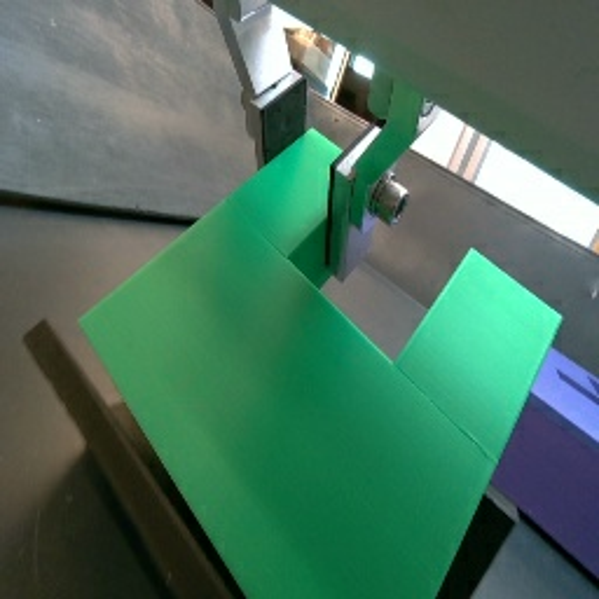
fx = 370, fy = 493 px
Question: What's the distance from my viewpoint to point <69, 328>?
Answer: 6.4 in

Question: What's the camera depth reading for point <462, 473>?
Answer: 3.5 in

Question: Along the viewing direction, how far away is point <256, 328>?
Answer: 4.1 in

